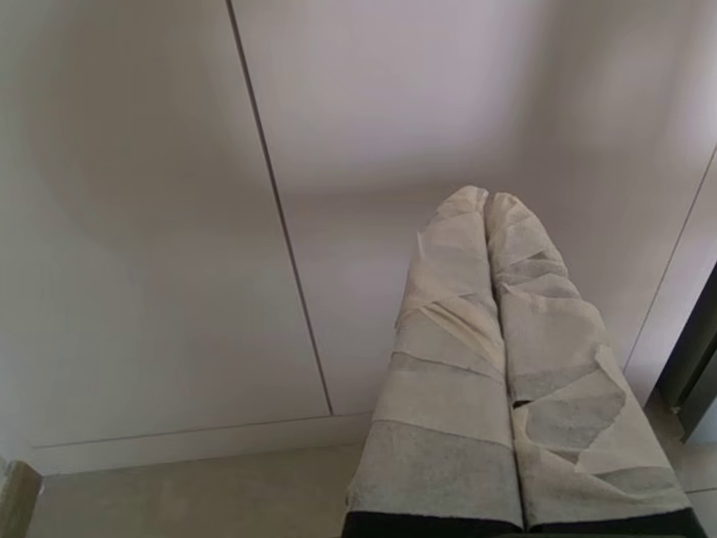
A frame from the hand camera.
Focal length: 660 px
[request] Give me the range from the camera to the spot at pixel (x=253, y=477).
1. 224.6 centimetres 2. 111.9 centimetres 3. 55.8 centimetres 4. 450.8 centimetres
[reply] 2
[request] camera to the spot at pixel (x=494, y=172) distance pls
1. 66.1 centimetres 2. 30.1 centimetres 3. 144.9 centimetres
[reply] 1
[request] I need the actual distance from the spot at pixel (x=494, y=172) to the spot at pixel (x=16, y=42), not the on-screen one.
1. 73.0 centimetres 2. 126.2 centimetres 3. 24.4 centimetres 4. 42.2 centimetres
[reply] 4
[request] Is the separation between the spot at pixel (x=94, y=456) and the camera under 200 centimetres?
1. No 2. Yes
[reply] 2
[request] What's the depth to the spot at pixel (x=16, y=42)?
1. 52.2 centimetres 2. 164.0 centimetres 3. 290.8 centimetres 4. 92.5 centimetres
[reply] 1
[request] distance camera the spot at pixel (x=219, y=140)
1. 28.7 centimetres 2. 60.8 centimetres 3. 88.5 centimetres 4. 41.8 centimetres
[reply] 2
